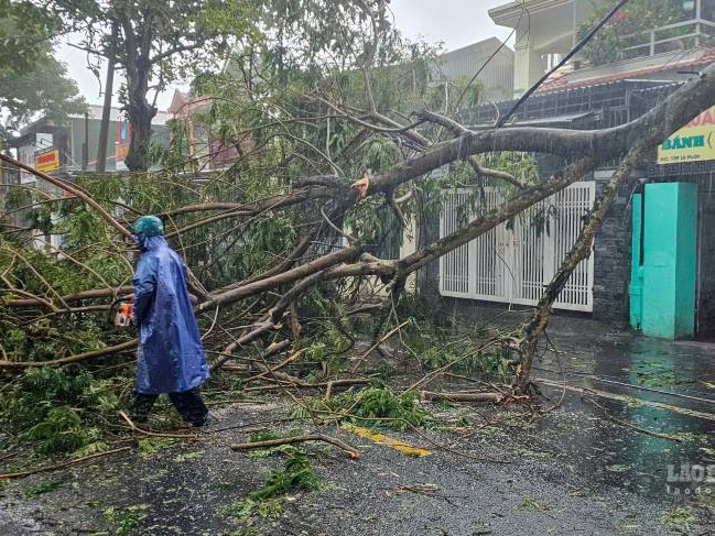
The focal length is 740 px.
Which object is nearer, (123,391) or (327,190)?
(123,391)

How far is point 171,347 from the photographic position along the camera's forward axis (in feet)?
17.5

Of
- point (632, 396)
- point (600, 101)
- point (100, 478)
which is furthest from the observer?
point (600, 101)

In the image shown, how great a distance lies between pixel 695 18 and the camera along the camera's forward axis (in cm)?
1451

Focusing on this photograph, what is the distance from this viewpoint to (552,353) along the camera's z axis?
9.56 metres

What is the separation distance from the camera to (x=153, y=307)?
5.35 metres

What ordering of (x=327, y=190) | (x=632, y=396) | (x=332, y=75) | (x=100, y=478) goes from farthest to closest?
(x=332, y=75)
(x=327, y=190)
(x=632, y=396)
(x=100, y=478)

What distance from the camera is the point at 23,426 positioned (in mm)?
5699

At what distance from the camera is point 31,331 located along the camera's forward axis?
21.4ft

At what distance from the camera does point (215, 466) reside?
15.7ft

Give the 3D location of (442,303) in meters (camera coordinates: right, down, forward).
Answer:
(1.29, 0.53, 11.16)

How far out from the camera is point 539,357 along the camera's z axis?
9.15 metres

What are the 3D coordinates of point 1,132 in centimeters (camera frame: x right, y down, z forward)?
(-1597, -608, 3324)

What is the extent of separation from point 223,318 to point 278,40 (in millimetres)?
4677

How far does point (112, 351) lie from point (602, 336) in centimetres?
771

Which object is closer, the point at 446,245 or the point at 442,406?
the point at 442,406

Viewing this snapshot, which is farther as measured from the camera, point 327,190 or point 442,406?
point 327,190

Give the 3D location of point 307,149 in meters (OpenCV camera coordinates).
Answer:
(-0.65, -1.57, 9.68)

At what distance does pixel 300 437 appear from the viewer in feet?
16.8

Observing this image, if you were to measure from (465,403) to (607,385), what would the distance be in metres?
1.96

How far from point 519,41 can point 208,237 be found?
14786 mm

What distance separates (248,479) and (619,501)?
218cm

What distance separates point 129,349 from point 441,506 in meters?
3.33
